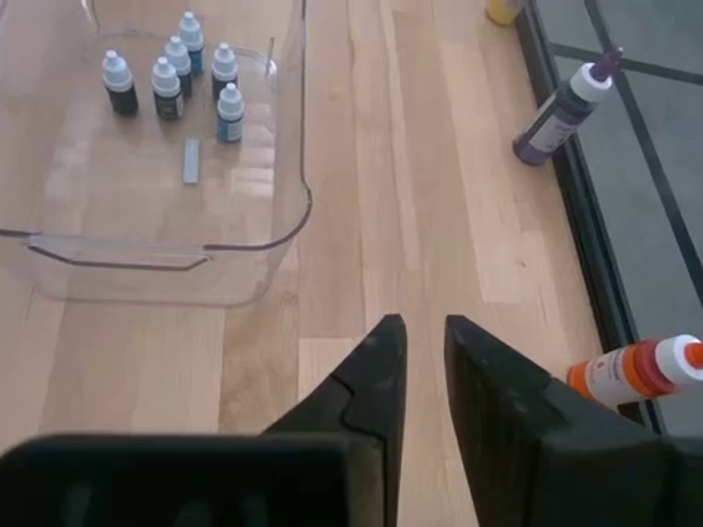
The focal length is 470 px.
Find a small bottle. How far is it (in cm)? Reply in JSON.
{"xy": [117, 75], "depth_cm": 32.0}
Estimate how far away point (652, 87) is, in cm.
204.2
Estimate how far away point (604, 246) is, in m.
0.396
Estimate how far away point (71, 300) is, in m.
0.286
